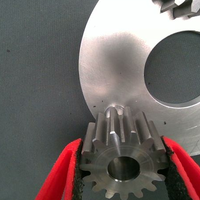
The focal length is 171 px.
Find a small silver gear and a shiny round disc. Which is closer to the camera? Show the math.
Small silver gear: at (122, 162), depth ≈ 8.7 cm
Shiny round disc: at (113, 59), depth ≈ 10.9 cm
Depths: 8.7 < 10.9
Closer to the camera: small silver gear
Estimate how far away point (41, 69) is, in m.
0.121
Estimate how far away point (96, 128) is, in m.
0.083
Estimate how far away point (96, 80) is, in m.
0.114
